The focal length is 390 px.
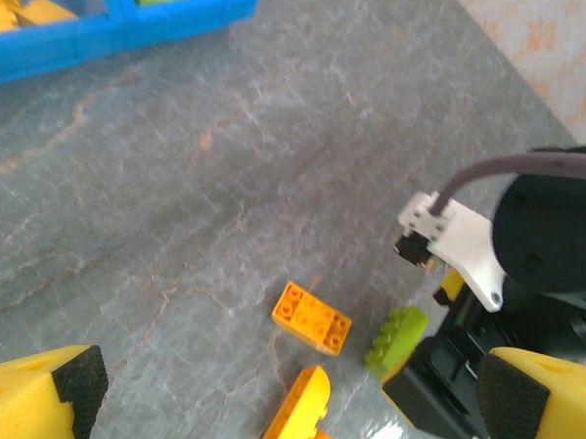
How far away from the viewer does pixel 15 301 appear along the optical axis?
0.263m

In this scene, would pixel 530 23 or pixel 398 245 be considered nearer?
pixel 398 245

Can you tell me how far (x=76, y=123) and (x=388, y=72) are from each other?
1.265 feet

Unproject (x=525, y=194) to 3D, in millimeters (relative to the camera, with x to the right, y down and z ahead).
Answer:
(94, -10, 156)

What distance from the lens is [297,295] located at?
1.034 ft

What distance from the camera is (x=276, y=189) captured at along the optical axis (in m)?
0.377

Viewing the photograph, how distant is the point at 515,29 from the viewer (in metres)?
0.674

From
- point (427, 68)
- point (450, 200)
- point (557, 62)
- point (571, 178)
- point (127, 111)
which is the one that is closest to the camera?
point (571, 178)

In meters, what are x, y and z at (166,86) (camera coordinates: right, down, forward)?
(-0.127, -0.133, 0.383)

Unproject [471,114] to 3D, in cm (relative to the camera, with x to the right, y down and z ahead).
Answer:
(25.1, -14.7, 54.4)

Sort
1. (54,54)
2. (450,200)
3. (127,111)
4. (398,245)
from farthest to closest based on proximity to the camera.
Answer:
(127,111) > (54,54) > (398,245) > (450,200)

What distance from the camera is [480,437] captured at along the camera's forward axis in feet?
0.721

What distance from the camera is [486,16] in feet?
2.306

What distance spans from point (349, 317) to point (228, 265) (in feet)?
0.389

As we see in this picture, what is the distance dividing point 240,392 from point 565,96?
27.59 inches

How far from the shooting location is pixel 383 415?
32.1 cm

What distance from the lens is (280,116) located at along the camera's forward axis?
0.418 m

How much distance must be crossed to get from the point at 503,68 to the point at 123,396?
2.277 ft

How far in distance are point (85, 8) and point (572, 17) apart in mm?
690

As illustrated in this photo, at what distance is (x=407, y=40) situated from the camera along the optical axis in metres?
0.568

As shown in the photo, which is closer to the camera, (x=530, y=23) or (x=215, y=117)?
(x=215, y=117)

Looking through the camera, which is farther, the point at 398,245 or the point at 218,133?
the point at 218,133

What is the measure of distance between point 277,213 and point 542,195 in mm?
244
